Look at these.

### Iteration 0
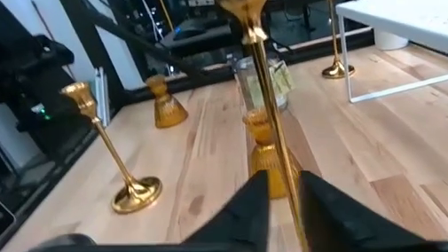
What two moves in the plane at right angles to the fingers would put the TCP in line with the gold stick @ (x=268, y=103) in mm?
6 mm left / 20 mm up.


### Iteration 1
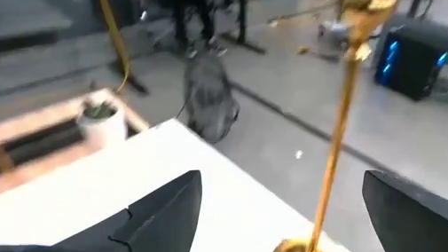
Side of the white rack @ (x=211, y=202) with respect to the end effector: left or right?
Left.

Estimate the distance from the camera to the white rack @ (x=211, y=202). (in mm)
~303 mm.

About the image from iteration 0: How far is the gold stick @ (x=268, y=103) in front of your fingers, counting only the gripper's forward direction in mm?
~38 mm.

